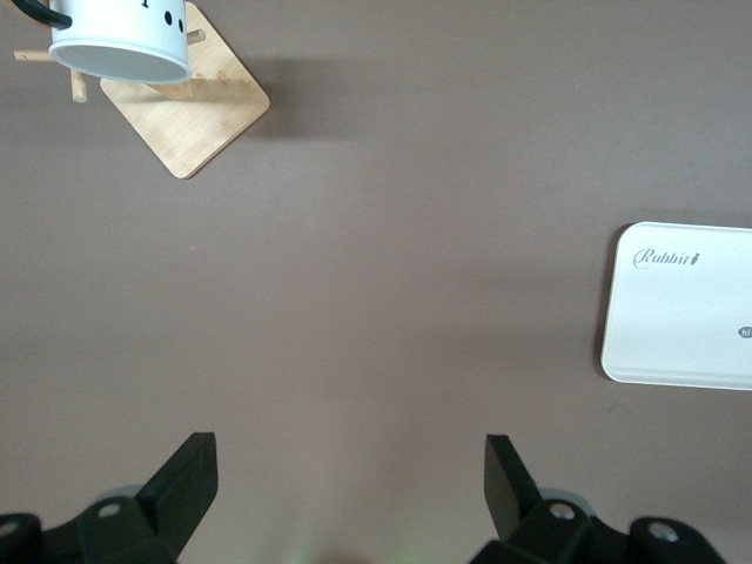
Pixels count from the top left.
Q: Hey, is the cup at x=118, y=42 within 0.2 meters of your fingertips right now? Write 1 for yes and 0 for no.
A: 0
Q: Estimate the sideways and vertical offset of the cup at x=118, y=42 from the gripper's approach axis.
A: left by 0.167 meters and up by 0.214 meters
